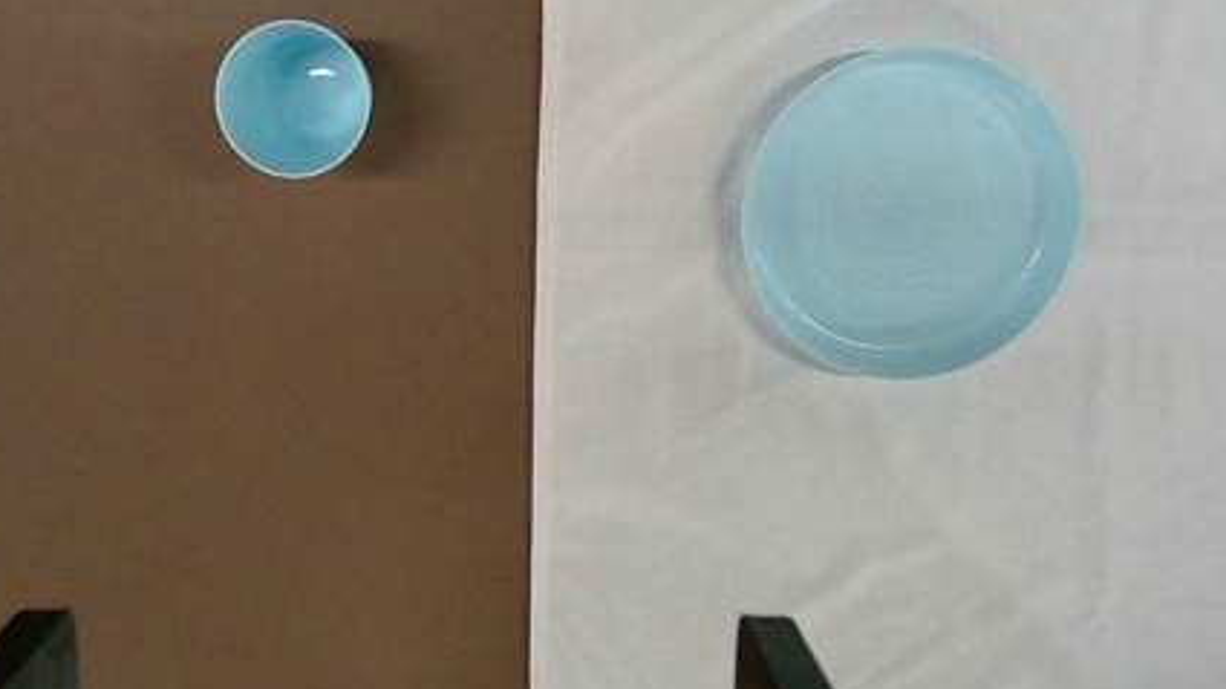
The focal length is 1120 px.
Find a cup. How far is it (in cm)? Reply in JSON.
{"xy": [295, 99], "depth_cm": 62.4}
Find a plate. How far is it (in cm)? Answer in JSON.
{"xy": [907, 211], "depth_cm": 61.7}
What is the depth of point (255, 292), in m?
0.648
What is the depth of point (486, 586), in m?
0.674
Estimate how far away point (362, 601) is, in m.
0.679
